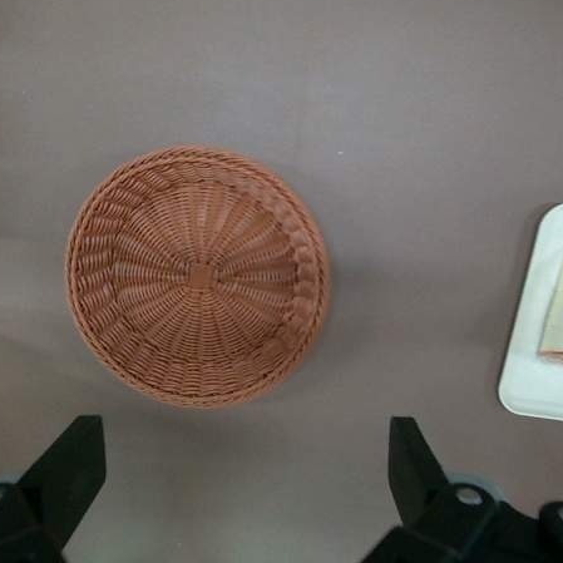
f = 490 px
[request] How far past the fingertips, in the pointing direction, is the round reddish-brown wicker basket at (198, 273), in cm? Leave out the unit.
[reply] 41.2
[request] Do you need to move left to be aligned with the round reddish-brown wicker basket? Answer yes or no.
[reply] Yes.
